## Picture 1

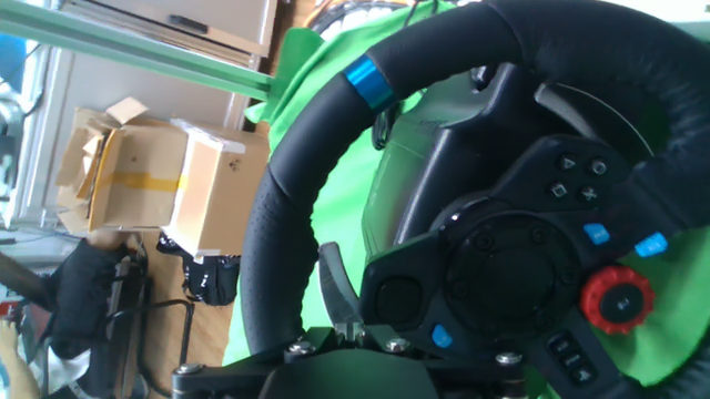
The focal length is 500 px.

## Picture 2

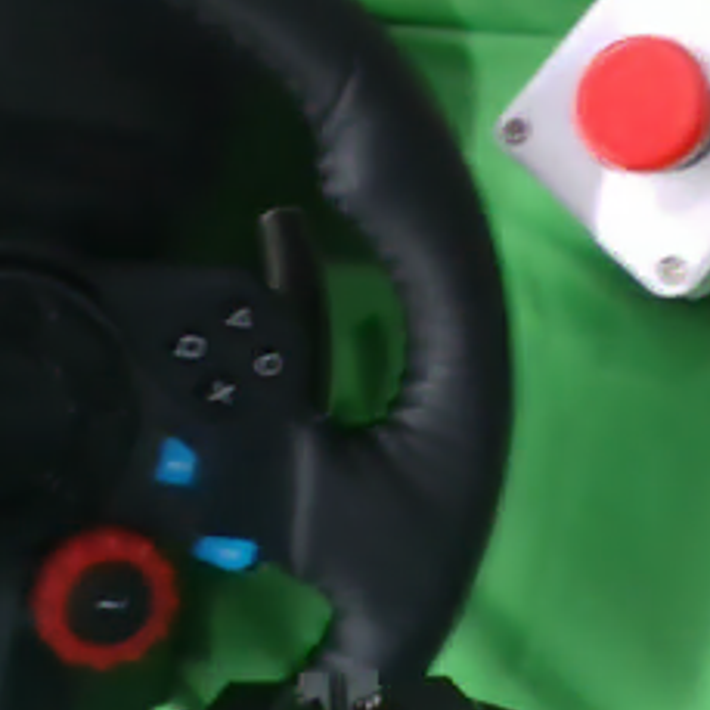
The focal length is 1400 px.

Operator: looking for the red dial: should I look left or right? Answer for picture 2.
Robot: left
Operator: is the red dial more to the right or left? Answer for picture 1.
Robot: right
